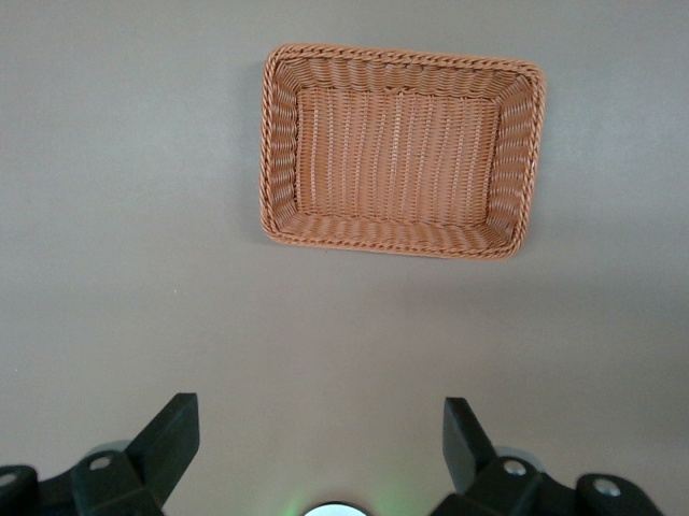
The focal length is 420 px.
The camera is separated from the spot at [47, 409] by 67.2cm.
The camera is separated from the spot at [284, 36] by 55.3cm.
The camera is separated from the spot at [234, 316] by 63.4cm.
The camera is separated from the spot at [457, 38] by 54.9cm.
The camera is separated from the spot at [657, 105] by 56.0cm.
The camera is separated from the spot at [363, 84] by 54.7cm.
